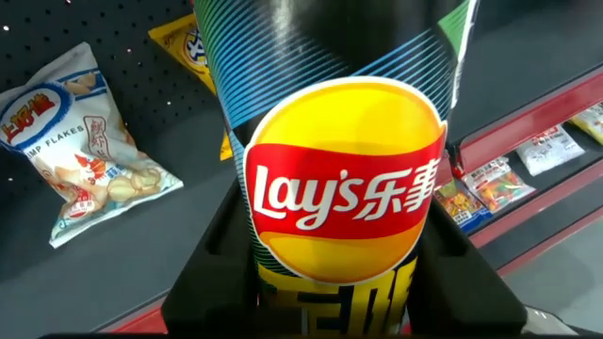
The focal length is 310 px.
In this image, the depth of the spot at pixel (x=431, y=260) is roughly 7.2 centimetres.
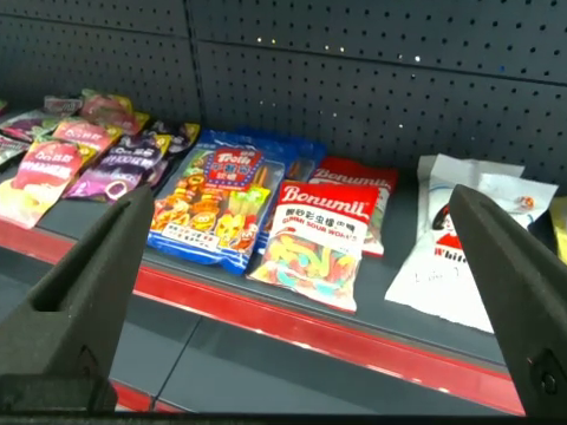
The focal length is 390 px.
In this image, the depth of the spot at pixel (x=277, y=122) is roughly 63.7 centimetres.
